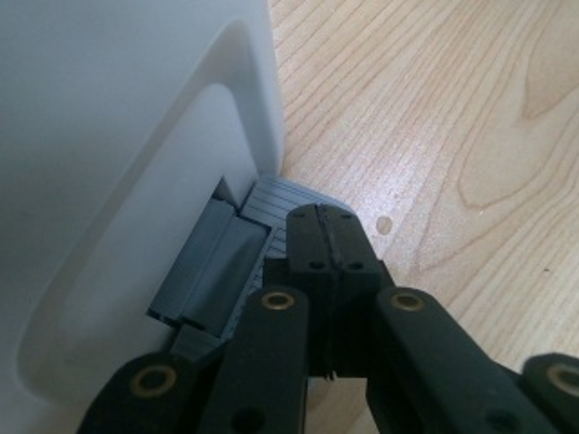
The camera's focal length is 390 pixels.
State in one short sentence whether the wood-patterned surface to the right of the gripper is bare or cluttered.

The wood-patterned surface is bare.

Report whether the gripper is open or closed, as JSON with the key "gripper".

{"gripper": "closed"}

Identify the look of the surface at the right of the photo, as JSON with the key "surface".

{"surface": "light wood grain"}

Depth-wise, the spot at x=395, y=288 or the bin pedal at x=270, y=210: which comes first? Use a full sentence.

Looking at the spot at x=395, y=288 and the bin pedal at x=270, y=210, what sits nearer the lens is the spot at x=395, y=288.

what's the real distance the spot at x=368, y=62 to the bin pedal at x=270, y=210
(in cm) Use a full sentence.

The spot at x=368, y=62 and the bin pedal at x=270, y=210 are 9.0 centimetres apart.

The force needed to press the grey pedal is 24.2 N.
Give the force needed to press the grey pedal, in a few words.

24.2 N

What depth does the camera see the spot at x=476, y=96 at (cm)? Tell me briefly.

The depth of the spot at x=476, y=96 is 14.7 centimetres.

